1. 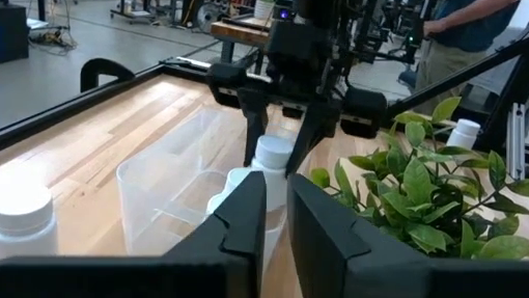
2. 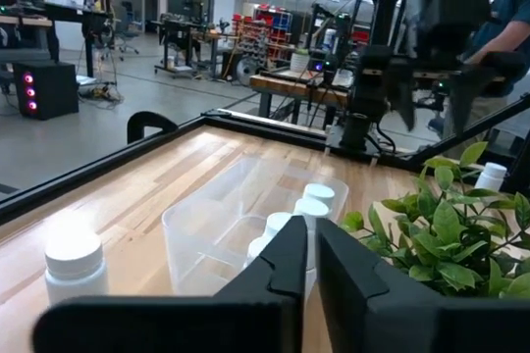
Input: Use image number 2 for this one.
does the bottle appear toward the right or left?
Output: Left.
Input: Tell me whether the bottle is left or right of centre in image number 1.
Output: Left.
